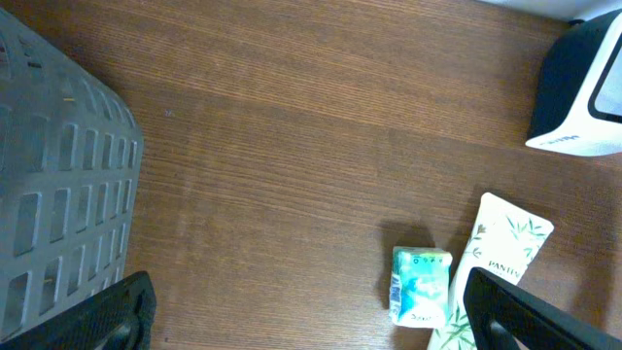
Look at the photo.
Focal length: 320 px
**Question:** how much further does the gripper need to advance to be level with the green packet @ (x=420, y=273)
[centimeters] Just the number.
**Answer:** 15.7

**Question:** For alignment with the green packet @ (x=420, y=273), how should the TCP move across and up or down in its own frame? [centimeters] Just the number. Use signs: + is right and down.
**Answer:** [+10.3, +14.3]

